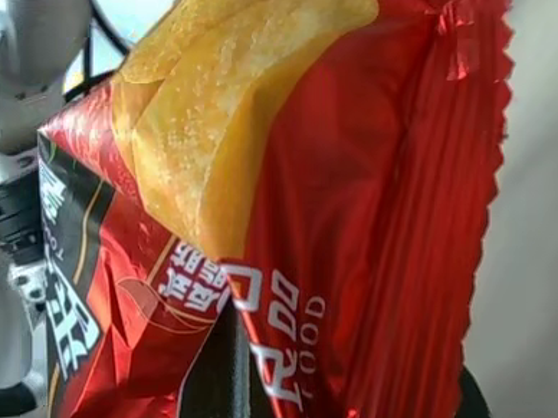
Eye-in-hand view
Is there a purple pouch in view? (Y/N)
N

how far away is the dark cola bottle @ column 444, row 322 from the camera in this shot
There isn't a dark cola bottle in this view.

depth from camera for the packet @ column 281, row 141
6.1cm

